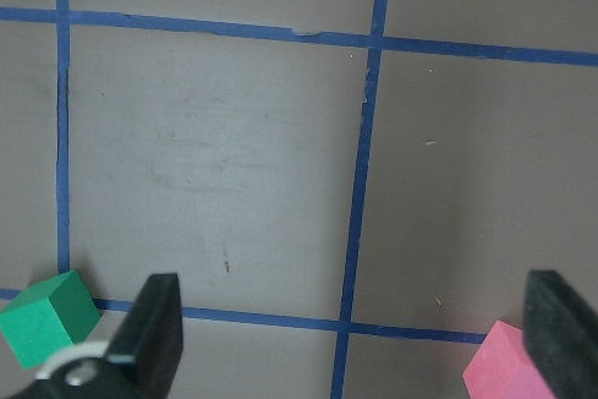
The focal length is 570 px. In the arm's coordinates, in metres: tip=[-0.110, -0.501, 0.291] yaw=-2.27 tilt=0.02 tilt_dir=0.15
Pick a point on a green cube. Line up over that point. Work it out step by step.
Green cube: pixel (45, 318)
Where the gripper would land: (340, 124)
Gap right in the picture ≈ -0.220 m
Gap up in the picture ≈ -0.135 m
Picture right, in the arm's axes = (cos(yaw), sin(yaw)) = (cos(-2.27), sin(-2.27)) = (-0.644, -0.765)
Picture up, in the arm's axes = (-sin(yaw), cos(yaw)) = (0.765, -0.644)
Move = gap right * picture right + gap up * picture up = -0.220 * (-0.644, -0.765) + (-0.135) * (0.765, -0.644) = (0.038, 0.255) m
New position = tip + move = (-0.110, -0.501) + (0.038, 0.255) = (-0.072, -0.246) m
Distance to move = sqrt(0.038^2 + 0.255^2) = 0.258 m
Lined up already (within 0.02 m)? 0.258 >= 0.02, so no
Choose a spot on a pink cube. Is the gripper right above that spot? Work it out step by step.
Pink cube: pixel (515, 381)
Where the gripper would land: (340, 124)
Gap right in the picture ≈ 0.121 m
Gap up in the picture ≈ -0.177 m
Picture right, in the arm's axes = (cos(yaw), sin(yaw)) = (cos(-2.27), sin(-2.27)) = (-0.644, -0.765)
Picture up, in the arm's axes = (-sin(yaw), cos(yaw)) = (0.765, -0.644)
Move = gap right * picture right + gap up * picture up = 0.121 * (-0.644, -0.765) + (-0.177) * (0.765, -0.644) = (-0.213, 0.021) m
New position = tip + move = (-0.110, -0.501) + (-0.213, 0.021) = (-0.323, -0.480) m
Distance to move = sqrt((-0.213)^2 + 0.021^2) = 0.214 m
Lined up (within 0.02 m)? 0.214 >= 0.02, so no
